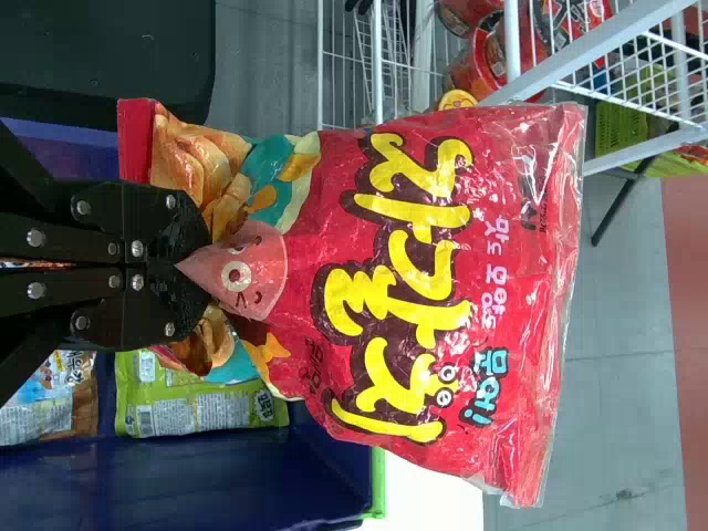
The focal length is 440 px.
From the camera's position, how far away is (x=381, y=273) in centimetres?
12.2
